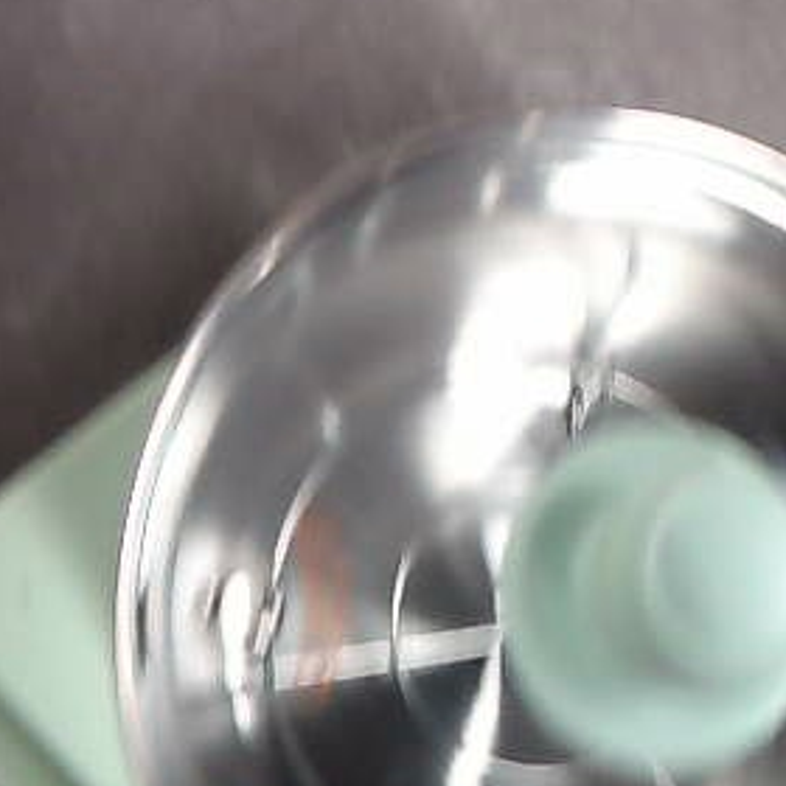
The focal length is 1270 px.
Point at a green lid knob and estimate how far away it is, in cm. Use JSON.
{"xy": [661, 571], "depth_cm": 16.1}
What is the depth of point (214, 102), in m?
0.347
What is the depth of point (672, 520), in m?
0.162
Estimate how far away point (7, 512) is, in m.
0.268
